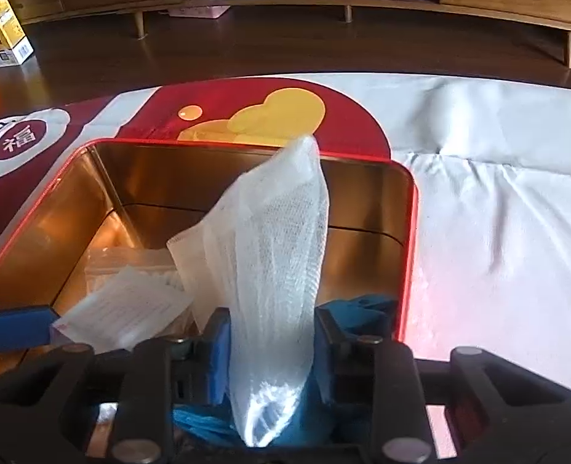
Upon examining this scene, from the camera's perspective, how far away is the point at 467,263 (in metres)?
0.228

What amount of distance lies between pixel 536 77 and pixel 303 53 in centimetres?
73.2

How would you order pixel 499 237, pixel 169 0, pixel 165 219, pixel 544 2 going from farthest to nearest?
pixel 169 0 > pixel 544 2 > pixel 165 219 > pixel 499 237

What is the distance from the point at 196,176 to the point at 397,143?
13.9cm

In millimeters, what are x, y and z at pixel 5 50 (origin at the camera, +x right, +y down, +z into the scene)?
(-1199, -767, 1589)

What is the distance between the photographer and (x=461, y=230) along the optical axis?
9.59 inches

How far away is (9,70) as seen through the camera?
1.637 m

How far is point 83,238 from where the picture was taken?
24.7cm

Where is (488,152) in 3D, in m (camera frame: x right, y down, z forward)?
(0.136, -0.052, 0.283)

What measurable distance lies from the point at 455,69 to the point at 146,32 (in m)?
1.146

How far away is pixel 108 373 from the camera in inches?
3.30

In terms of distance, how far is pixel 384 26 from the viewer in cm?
142.2

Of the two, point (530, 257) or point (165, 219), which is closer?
point (530, 257)

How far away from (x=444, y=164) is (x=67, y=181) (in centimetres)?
22.4

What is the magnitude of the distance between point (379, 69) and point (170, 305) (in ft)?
3.996

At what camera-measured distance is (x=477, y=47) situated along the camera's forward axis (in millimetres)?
1295

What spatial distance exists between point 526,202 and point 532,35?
1443 millimetres

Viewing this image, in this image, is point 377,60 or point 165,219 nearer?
point 165,219

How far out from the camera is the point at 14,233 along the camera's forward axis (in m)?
0.192

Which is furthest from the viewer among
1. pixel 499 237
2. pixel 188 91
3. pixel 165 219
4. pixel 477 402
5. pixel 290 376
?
pixel 188 91

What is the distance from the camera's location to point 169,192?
0.254 metres

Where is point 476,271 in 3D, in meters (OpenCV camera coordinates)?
(0.100, 0.021, 0.225)

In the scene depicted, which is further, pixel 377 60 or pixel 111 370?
pixel 377 60
